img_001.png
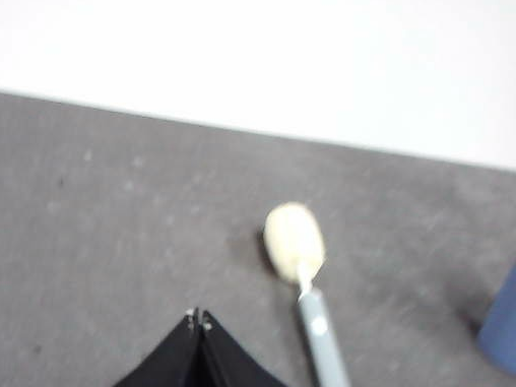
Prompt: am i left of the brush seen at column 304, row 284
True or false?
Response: True

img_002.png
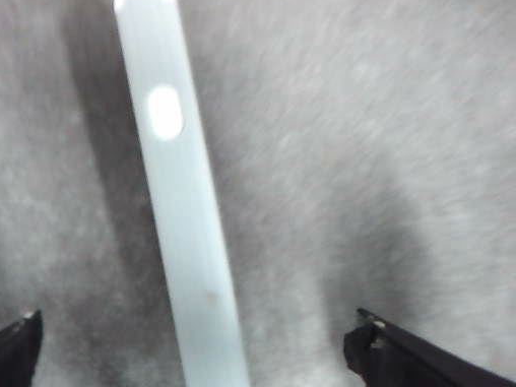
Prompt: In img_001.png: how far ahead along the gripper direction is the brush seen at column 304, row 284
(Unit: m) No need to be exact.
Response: About 0.27 m along the axis.

